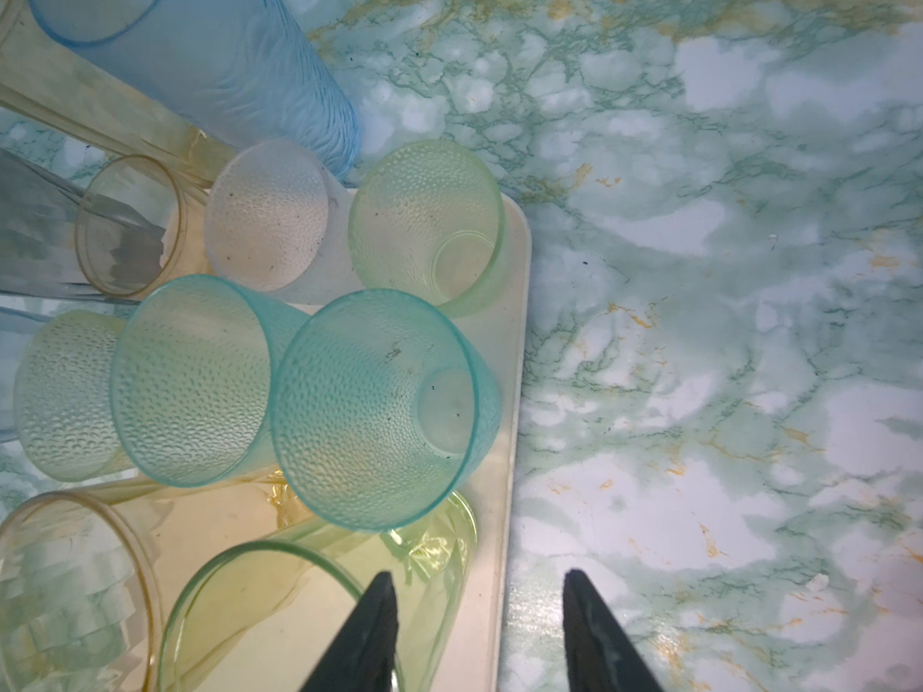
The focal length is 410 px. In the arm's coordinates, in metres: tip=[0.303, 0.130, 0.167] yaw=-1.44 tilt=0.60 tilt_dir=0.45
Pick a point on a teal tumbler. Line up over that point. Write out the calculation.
Teal tumbler: pixel (205, 339)
Where the gripper would land: (527, 473)
Gap right in the picture ~ -0.119 m
Gap up in the picture ~ 0.064 m
Picture right, in the arm's axes = (cos(yaw), sin(yaw)) = (cos(-1.44), sin(-1.44)) = (0.130, -0.991)
Picture up, in the arm's axes = (-sin(yaw), cos(yaw)) = (0.991, 0.130)
Move = gap right * picture right + gap up * picture up = -0.119 * (0.130, -0.991) + 0.064 * (0.991, 0.130) = (0.048, 0.126) m
Target = tip + move = (0.303, 0.130) + (0.048, 0.126) = (0.351, 0.256) m
Distance to move = sqrt(0.048**2 + 0.126**2) = 0.135 m
Lined up before the move (within 0.02 m)? 0.135 >= 0.02, so no
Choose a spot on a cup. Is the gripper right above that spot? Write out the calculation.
Cup: pixel (426, 210)
Where the gripper would land: (527, 473)
Gap right in the picture ~ -0.037 m
Gap up in the picture ~ 0.120 m
Picture right, in the arm's axes = (cos(yaw), sin(yaw)) = (cos(-1.44), sin(-1.44)) = (0.130, -0.991)
Picture up, in the arm's axes = (-sin(yaw), cos(yaw)) = (0.991, 0.130)
Move = gap right * picture right + gap up * picture up = -0.037 * (0.130, -0.991) + 0.120 * (0.991, 0.130) = (0.114, 0.052) m
Target = tip + move = (0.303, 0.130) + (0.114, 0.052) = (0.417, 0.182) m
Distance to move = sqrt(0.114**2 + 0.052**2) = 0.125 m
Lined up (within 0.02 m)? 0.125 >= 0.02, so no
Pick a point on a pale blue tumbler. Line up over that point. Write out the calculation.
Pale blue tumbler: pixel (225, 59)
Where the gripper would land: (527, 473)
Gap right in the picture ~ -0.119 m
Gap up in the picture ~ 0.179 m
Picture right, in the arm's axes = (cos(yaw), sin(yaw)) = (cos(-1.44), sin(-1.44)) = (0.130, -0.991)
Picture up, in the arm's axes = (-sin(yaw), cos(yaw)) = (0.991, 0.130)
Move = gap right * picture right + gap up * picture up = -0.119 * (0.130, -0.991) + 0.179 * (0.991, 0.130) = (0.162, 0.141) m
Target = tip + move = (0.303, 0.130) + (0.162, 0.141) = (0.465, 0.271) m
Distance to move = sqrt(0.162**2 + 0.141**2) = 0.215 m
Lined up before the move (within 0.02 m)? 0.215 >= 0.02, so no
